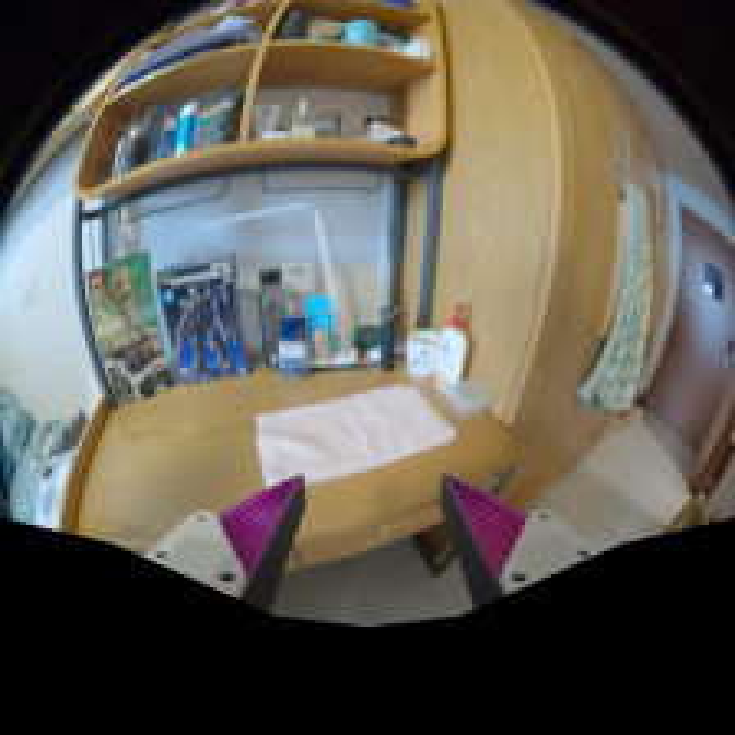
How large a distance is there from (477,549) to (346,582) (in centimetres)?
103.9

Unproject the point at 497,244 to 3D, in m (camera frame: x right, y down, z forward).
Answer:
(0.248, -0.235, 0.477)

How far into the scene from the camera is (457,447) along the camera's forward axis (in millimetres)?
503

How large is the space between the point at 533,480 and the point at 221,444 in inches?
39.17

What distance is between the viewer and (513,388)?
1.705 ft

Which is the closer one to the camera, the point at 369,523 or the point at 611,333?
the point at 369,523

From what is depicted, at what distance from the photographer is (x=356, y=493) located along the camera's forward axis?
416 mm

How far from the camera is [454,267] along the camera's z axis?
0.626m

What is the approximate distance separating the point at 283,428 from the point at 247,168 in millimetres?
579

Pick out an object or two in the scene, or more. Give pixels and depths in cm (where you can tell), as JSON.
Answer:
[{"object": "wooden desk", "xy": [198, 457], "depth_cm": 44.8}, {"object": "wooden shelf", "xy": [257, 126]}, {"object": "white towel", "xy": [352, 431], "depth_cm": 53.3}]

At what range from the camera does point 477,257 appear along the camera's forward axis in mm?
541

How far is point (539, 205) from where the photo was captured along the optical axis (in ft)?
1.157

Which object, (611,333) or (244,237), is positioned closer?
(611,333)

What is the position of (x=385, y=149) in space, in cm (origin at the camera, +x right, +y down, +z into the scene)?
(3.5, -43.9, 45.6)

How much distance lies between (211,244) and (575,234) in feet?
2.809

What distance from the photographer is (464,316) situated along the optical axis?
629 millimetres

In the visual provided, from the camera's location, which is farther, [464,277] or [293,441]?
[464,277]

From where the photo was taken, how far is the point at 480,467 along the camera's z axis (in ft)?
1.520
